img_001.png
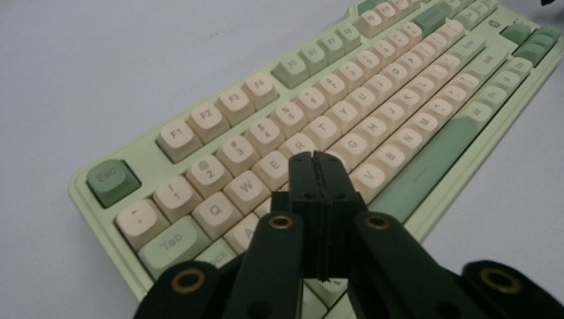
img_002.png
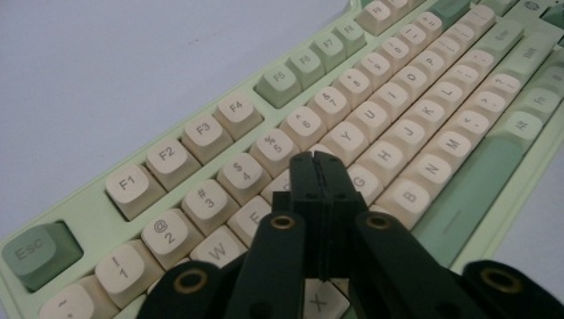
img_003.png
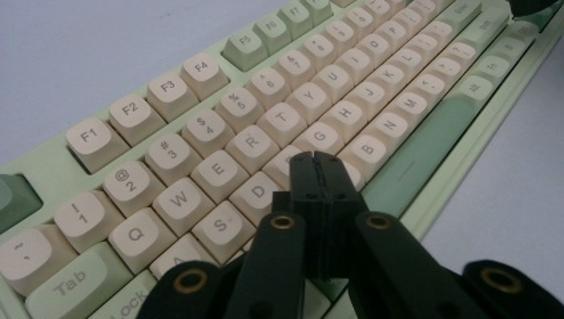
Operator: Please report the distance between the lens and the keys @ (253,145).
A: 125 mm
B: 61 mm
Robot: A
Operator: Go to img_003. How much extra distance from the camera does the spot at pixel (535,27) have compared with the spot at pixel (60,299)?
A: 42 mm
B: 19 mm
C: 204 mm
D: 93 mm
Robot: D
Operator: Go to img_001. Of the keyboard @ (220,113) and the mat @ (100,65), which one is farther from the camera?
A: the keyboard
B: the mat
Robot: B
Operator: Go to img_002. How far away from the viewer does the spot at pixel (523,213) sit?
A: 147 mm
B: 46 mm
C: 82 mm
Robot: A
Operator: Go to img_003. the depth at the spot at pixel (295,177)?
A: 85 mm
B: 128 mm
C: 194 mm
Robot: A
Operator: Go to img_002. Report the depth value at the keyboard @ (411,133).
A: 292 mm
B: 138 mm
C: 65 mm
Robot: B
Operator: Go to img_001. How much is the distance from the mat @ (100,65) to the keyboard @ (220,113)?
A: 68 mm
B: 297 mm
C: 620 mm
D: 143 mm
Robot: D
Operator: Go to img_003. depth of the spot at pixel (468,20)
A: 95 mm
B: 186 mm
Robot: B
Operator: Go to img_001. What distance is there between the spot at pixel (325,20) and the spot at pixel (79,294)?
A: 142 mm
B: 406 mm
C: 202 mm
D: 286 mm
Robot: D
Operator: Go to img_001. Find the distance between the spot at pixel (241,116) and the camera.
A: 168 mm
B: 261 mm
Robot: A
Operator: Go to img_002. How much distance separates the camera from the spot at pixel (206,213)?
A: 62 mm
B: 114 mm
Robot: B
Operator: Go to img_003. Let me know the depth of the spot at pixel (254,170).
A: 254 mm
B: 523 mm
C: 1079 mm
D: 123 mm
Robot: D
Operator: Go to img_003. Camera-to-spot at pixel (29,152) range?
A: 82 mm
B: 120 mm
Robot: B
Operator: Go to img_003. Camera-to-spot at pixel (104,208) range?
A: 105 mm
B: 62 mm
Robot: A
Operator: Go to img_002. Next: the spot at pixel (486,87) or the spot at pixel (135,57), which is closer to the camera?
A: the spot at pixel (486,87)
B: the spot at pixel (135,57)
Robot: A
